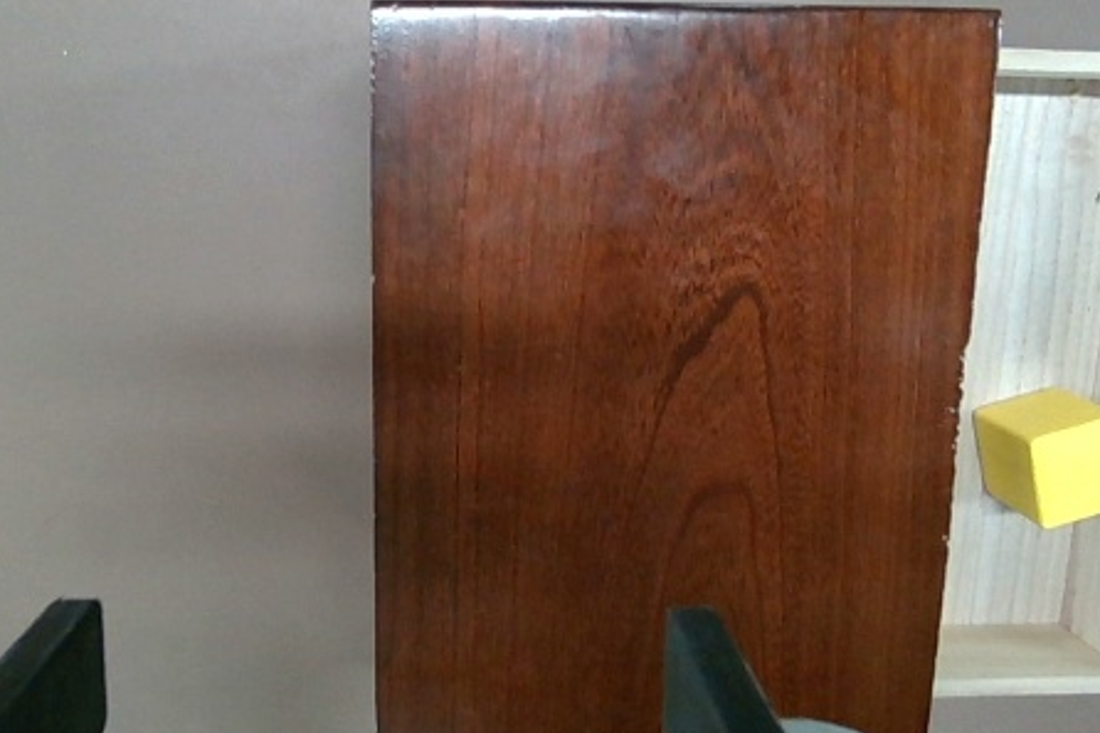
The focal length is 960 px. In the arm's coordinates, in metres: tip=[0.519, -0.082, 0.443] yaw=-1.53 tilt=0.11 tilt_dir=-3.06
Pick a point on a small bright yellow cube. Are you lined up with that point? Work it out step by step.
Small bright yellow cube: pixel (1056, 452)
Spot straight below the gripper: (419, 305)
Gap right in the image ≈ 0.309 m
Gap up in the image ≈ -0.093 m
Image right, in the arm's axes = (cos(yaw), sin(yaw)) = (cos(-1.53), sin(-1.53)) = (0.041, -0.999)
Image up, in the arm's axes = (-sin(yaw), cos(yaw)) = (0.999, 0.041)
Move = gap right × image right + gap up × image up = 0.309 × (0.041, -0.999) + (-0.093) × (0.999, 0.041) = (-0.080, -0.313) m
New position = tip + move = (0.519, -0.082) + (-0.080, -0.313) = (0.439, -0.395) m
Distance to move = √((-0.080)² + (-0.313)²) = 0.323 m
Lined up (within 0.02 m)? 0.323 ≥ 0.02, so no
